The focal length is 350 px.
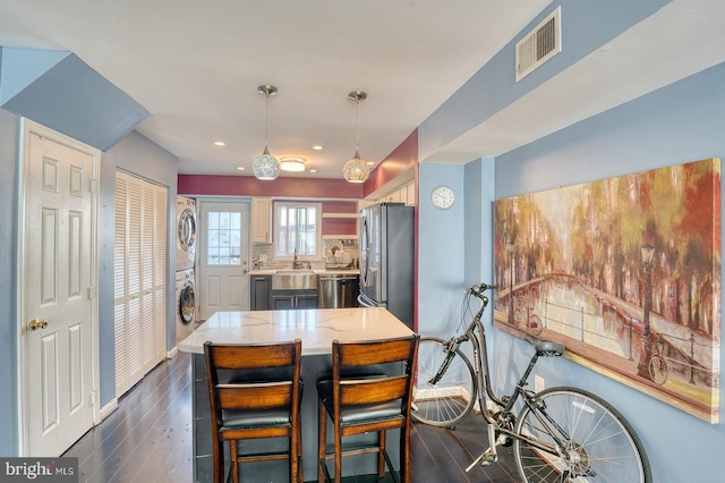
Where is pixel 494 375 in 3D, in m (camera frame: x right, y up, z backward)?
(1.12, -1.14, -2.96)

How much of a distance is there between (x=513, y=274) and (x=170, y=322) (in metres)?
3.95

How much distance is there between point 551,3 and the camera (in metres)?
1.51

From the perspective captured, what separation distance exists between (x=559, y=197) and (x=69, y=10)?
8.93 feet

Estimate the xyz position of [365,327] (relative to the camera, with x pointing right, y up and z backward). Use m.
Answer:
(0.02, -0.54, -2.20)

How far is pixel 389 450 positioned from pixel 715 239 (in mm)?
1957

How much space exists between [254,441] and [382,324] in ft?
3.21

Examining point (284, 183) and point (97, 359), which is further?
point (284, 183)

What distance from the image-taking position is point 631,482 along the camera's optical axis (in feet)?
5.57

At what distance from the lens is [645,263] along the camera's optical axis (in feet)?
5.24

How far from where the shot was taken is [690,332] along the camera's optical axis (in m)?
1.41

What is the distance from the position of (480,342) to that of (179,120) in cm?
313

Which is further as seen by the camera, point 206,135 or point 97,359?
point 206,135

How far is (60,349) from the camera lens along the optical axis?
2.36 m

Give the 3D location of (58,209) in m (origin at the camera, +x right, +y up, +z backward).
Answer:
(-2.04, 0.22, -2.34)

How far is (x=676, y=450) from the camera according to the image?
4.93 ft

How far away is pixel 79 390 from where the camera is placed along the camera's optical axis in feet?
8.40

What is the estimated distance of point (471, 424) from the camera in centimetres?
278

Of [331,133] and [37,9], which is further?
[331,133]

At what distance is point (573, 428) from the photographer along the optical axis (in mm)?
2045

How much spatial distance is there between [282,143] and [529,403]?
10.6 feet

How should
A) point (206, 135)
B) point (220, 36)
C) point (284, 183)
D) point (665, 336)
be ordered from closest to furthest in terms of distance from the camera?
point (665, 336)
point (220, 36)
point (206, 135)
point (284, 183)

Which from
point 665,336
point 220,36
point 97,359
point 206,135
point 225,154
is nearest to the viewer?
point 665,336
